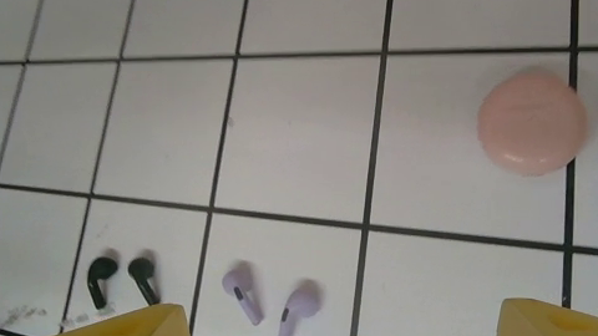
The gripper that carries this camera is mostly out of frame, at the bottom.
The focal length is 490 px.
Operator: Looking at this frame, how far are the fingertips from the closed pink case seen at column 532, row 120, in mm? Digits only.
Robot: 170
Operator: Find the left/right offset of the black earbuds seen at column 142, row 274 relative to the tips of the gripper. Give it in mm. Digits only. Count right as positive.
Robot: -118
Operator: How far do the fingertips need to slide left or right to match up with the lilac earbuds seen at column 243, row 295, in mm? Digits only. Positive means right.
Robot: -51
Operator: How far must I push the gripper forward so the fingertips line up with the lilac earbuds seen at column 243, row 295, in mm? Digits only.
Robot: 138
Operator: How much approach distance remains between the fingertips and the black earbuds seen at column 142, row 274, in mm? Digits only.
Robot: 165
